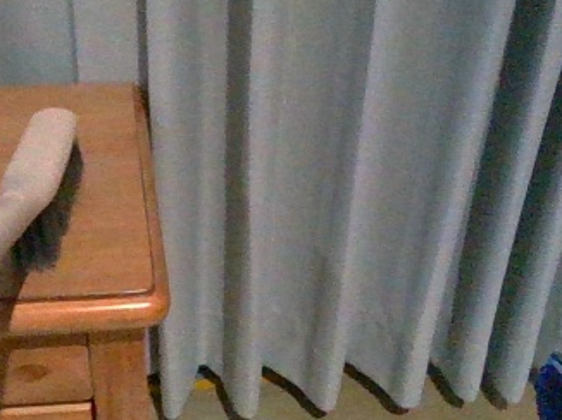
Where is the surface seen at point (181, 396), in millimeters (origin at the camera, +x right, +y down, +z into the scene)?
(-151, 283, 1023)

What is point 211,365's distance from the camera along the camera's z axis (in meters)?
1.06

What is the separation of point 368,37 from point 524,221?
0.41m

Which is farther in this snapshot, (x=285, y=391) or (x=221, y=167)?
(x=285, y=391)

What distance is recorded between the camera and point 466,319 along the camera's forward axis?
1042mm

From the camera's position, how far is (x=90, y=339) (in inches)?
17.27

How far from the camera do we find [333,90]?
0.85 m

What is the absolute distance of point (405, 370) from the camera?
3.428ft

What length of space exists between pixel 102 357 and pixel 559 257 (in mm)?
778

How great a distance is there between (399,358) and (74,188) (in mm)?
661

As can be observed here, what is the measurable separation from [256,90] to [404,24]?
18.5 centimetres

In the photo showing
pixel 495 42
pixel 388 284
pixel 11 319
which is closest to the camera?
pixel 11 319

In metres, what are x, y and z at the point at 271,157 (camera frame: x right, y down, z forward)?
(-0.013, -0.063, 0.840)

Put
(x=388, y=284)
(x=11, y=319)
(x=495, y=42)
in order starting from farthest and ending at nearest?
1. (x=388, y=284)
2. (x=495, y=42)
3. (x=11, y=319)

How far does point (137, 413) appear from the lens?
1.604ft

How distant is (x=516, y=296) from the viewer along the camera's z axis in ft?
3.50

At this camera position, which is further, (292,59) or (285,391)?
(285,391)

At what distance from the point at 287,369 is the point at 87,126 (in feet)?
1.92

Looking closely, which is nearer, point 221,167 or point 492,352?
point 221,167

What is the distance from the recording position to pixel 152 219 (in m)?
0.50

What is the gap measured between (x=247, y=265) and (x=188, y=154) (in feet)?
0.58

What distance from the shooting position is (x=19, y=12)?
0.73 m

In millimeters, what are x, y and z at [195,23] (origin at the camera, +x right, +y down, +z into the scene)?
(-95, -205, 752)
